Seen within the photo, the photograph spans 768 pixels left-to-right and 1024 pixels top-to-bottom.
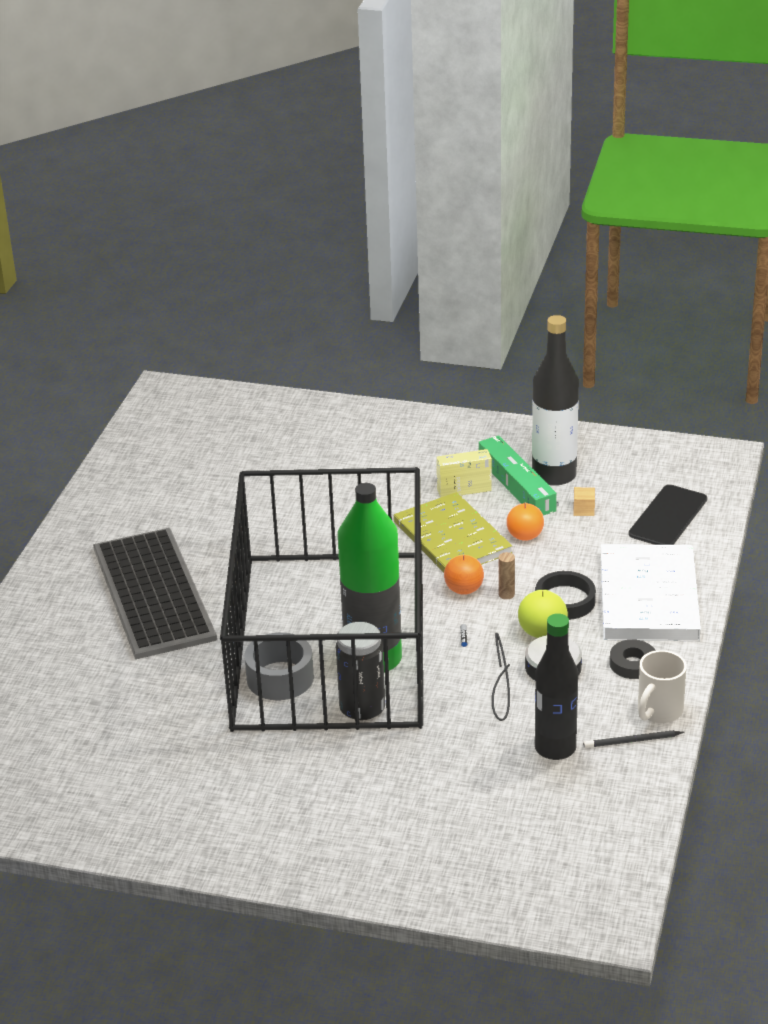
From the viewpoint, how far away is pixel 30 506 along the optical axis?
4.59 meters

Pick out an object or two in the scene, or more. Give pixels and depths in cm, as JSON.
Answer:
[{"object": "keyboard", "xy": [154, 593], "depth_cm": 330.4}]

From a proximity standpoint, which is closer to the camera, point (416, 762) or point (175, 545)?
point (416, 762)

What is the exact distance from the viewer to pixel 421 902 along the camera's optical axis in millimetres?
2770

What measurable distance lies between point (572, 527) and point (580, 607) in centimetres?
23.8

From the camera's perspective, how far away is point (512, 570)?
3259mm

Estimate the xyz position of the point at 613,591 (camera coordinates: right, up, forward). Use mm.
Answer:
(357, -124, 3257)

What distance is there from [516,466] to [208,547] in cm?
53.5

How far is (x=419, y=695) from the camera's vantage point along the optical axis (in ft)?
9.88

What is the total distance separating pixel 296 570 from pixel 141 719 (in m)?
0.41

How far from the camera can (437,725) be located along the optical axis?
3054 mm

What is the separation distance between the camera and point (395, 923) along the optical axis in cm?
274.1

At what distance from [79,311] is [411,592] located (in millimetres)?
2222

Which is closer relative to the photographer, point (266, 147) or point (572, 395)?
point (572, 395)

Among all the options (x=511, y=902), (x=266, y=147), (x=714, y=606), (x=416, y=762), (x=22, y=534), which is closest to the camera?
(x=511, y=902)

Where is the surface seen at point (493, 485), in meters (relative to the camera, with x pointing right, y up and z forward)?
(0.185, 0.045, 3.543)

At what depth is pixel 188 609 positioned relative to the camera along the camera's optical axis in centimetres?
327.3

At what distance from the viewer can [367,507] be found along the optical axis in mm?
3007
